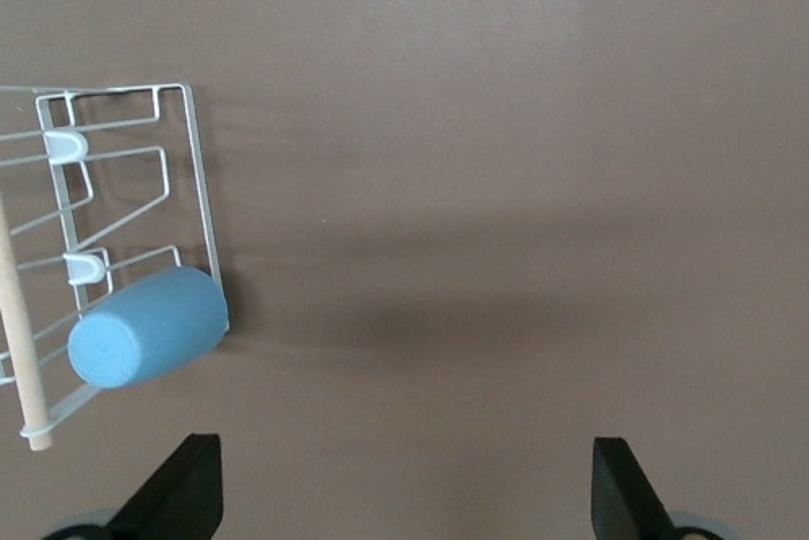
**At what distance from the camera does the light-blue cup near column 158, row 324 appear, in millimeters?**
approx. 441 millimeters

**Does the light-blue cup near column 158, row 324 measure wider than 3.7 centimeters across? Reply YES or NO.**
YES

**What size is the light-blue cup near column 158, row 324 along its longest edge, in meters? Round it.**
approx. 0.12 meters

